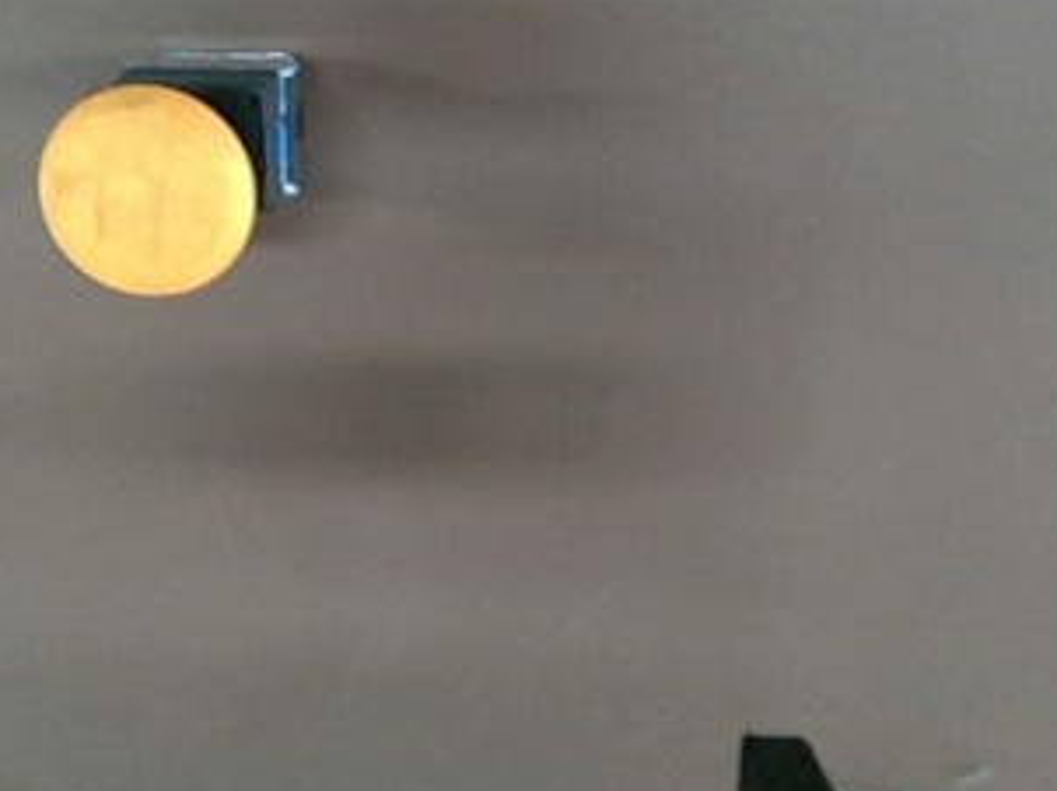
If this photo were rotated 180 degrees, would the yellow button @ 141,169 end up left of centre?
no
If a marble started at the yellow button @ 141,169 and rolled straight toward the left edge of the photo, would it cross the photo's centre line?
no
